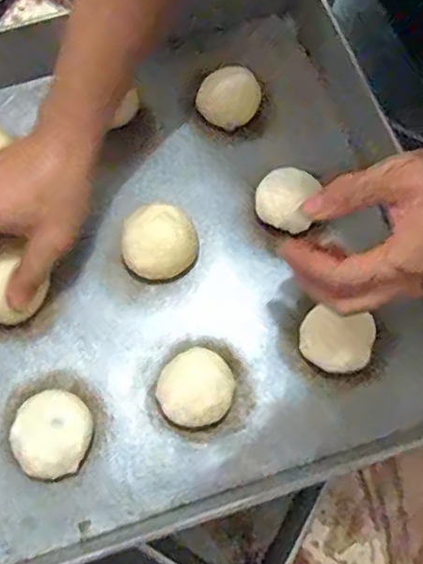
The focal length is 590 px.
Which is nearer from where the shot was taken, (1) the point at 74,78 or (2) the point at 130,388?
(1) the point at 74,78

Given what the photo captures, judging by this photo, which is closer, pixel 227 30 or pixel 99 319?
pixel 99 319

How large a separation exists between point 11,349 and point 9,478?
98 millimetres

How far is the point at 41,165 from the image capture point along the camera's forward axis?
0.406 metres

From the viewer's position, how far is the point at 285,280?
484mm

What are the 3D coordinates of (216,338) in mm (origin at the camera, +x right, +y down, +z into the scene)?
(4, 46, 469)

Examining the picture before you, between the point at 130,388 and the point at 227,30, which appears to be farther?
the point at 227,30

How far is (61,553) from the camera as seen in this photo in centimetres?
41.1

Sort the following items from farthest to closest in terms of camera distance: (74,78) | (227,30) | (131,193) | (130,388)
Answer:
(227,30) > (131,193) > (130,388) > (74,78)

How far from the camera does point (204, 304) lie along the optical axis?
48.0 centimetres

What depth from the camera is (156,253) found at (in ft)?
1.522

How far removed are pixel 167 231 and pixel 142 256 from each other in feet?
0.092

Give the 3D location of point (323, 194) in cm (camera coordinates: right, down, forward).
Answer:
(7.1, -5.6, 37.5)

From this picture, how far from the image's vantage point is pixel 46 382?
1.485 ft

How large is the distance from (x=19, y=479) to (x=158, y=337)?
0.149 m

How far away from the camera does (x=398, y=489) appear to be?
0.489 meters

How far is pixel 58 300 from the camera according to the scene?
47.0 cm

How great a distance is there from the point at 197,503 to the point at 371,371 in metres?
0.165

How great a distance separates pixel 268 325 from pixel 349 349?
0.222ft

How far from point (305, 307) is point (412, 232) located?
0.140m

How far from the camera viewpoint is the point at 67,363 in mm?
458

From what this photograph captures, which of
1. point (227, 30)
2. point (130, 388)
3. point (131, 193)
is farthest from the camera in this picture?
point (227, 30)

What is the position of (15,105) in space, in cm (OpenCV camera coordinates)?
(-18.2, -16.3, 53.4)
